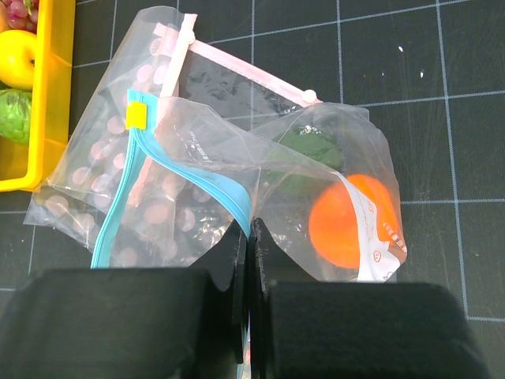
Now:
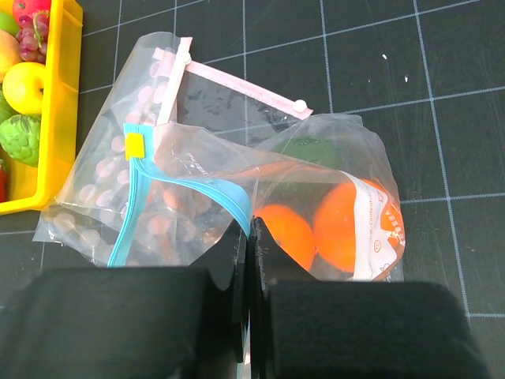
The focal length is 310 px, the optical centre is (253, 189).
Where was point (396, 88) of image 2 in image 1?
[410, 83]
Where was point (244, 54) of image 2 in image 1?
[252, 36]
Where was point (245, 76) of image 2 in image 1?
[252, 61]
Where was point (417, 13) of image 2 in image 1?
[438, 4]
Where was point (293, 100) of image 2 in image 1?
[303, 90]
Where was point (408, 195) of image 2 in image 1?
[415, 196]
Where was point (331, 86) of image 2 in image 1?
[343, 77]
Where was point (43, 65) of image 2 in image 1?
[34, 34]
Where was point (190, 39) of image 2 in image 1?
[195, 16]
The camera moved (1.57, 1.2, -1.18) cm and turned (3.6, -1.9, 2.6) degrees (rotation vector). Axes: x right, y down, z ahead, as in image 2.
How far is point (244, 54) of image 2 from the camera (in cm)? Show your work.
Match in image 1: (252, 36)
Lens distortion: small
With the camera's turn undone = (252, 36) rotated by (-3.6, 1.9, -2.6) degrees = (256, 59)
Disparity in x = 256 - 244 = 12 px
Pixels from centre = 256 - 253 = 3 px
Depth = (focal length × move right - pixels from centre × move ahead) / disparity = (310 × 1.57 - 3 × (-1.18)) / 12 = (486.7 - (-3.54)) / 12 = 490.24 / 12 = 40.9 cm
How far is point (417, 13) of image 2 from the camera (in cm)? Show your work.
Match in image 1: (438, 4)
Lens distortion: small
With the camera's turn undone = (438, 4) rotated by (-3.6, 1.9, -2.6) degrees = (437, 18)
Disparity in x = 437 - 417 = 20 px
Pixels from centre = 437 - 253 = 184 px
Depth = (focal length × move right - pixels from centre × move ahead) / disparity = (310 × 1.57 - 184 × (-1.18)) / 20 = (486.7 - (-217.12)) / 20 = 703.82 / 20 = 35.2 cm
